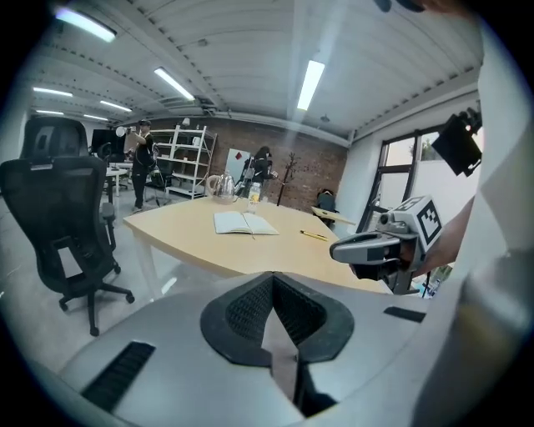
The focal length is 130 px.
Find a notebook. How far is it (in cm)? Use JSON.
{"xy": [232, 221], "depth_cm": 55.4}
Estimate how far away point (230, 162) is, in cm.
277.4
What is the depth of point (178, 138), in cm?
297.3
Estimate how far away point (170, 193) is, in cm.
317.9
